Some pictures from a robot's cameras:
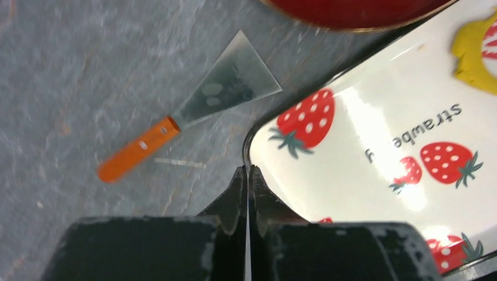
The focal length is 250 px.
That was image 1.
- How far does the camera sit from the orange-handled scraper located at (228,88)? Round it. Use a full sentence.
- From the lens, the orange-handled scraper located at (228,88) is about 12 inches away.
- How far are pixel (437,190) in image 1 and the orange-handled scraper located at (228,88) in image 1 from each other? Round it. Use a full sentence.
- The Euclidean distance from pixel (437,190) in image 1 to the orange-handled scraper located at (228,88) in image 1 measures 11 inches.
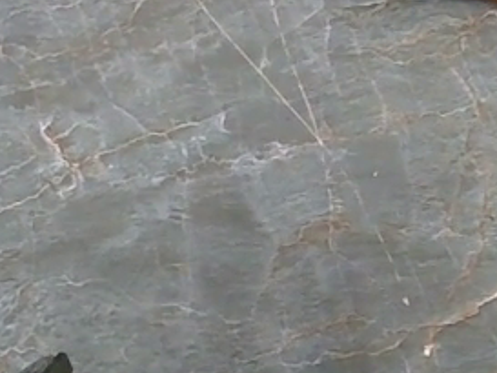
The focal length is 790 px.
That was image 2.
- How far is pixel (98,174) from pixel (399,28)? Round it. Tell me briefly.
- The Euclidean distance from pixel (98,174) to pixel (399,28) measures 4 inches.
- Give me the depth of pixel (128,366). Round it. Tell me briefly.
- Pixel (128,366) sits 8 inches from the camera.
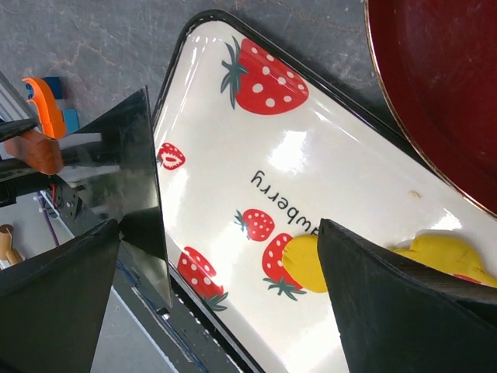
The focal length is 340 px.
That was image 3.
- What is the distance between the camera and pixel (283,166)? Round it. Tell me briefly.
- Pixel (283,166) has a depth from the camera of 11 inches.
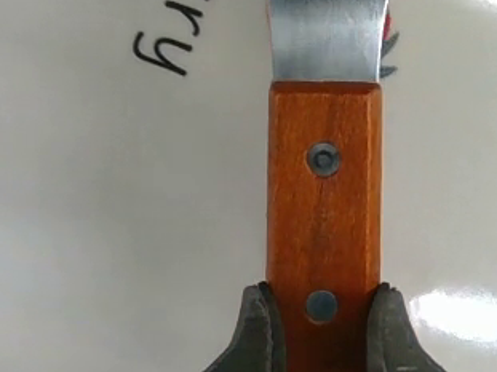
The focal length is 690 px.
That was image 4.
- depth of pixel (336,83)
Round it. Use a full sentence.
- Seen from the camera, pixel (336,83) lies at a depth of 5 inches.
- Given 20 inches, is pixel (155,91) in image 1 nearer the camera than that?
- Yes
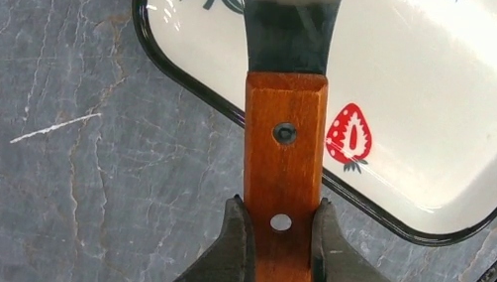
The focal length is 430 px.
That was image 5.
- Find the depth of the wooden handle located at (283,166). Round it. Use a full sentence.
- The scene depth at the wooden handle located at (283,166) is 5 inches.
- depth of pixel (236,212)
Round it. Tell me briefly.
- The distance from the camera to pixel (236,212) is 5 inches.
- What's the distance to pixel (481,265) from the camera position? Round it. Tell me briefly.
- Pixel (481,265) is at a depth of 12 inches.
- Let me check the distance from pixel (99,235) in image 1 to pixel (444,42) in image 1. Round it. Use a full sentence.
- The Euclidean distance from pixel (99,235) in image 1 to pixel (444,42) in image 1 measures 13 inches.
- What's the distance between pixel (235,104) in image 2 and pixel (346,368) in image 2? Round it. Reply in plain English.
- Straight-line distance, pixel (235,104) in image 2 to pixel (346,368) in image 2: 3 inches.
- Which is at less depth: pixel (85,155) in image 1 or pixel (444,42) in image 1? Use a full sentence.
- Depth-wise, of pixel (85,155) in image 1 and pixel (444,42) in image 1, the nearer is pixel (444,42) in image 1.
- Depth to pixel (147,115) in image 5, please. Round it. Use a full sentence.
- Pixel (147,115) in image 5 appears at a camera distance of 12 inches.
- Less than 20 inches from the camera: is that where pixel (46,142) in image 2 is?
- Yes
